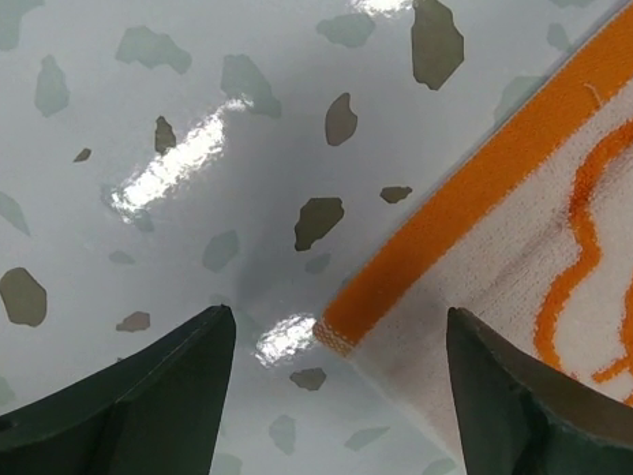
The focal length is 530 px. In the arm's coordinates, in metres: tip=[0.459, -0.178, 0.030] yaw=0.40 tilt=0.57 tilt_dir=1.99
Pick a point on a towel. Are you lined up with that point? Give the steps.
Towel: pixel (618, 229)
Where the gripper would land: (340, 298)
Gap right in the picture ≈ 0.082 m
Gap up in the picture ≈ 0.022 m
Picture right, in the arm's axes = (cos(yaw), sin(yaw)) = (cos(0.40), sin(0.40)) = (0.921, 0.389)
Picture up, in the arm's axes = (-sin(yaw), cos(yaw)) = (-0.389, 0.921)
Move = gap right · picture right + gap up · picture up = 0.082 · (0.921, 0.389) + 0.022 · (-0.389, 0.921) = (0.067, 0.052) m
Target = tip + move = (0.459, -0.178) + (0.067, 0.052) = (0.526, -0.126) m
Length of the move = √(0.067² + 0.052²) = 0.085 m
Lined up (within 0.02 m)? 0.085 ≥ 0.02, so no
